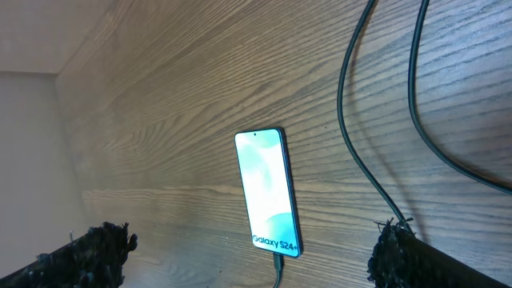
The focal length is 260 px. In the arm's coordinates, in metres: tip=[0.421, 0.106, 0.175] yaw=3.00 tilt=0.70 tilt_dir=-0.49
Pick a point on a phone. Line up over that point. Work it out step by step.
Phone: at (262, 153)
Spot straight below the gripper: (380, 148)
Gap right in the image ~ -0.130 m
Gap up in the image ~ -0.025 m
Image right, in the arm's axes = (cos(yaw), sin(yaw)) = (cos(3.00), sin(3.00)) = (-0.990, 0.141)
Image up, in the arm's axes = (-sin(yaw), cos(yaw)) = (-0.141, -0.990)
Move = gap right * image right + gap up * image up = -0.130 * (-0.990, 0.141) + (-0.025) * (-0.141, -0.990) = (0.132, 0.006) m
Goal = tip + move = (0.421, 0.106) + (0.132, 0.006) = (0.553, 0.112) m
Distance to move = sqrt(0.132**2 + 0.006**2) = 0.132 m
Lined up before the move (within 0.02 m)? 0.132 >= 0.02, so no
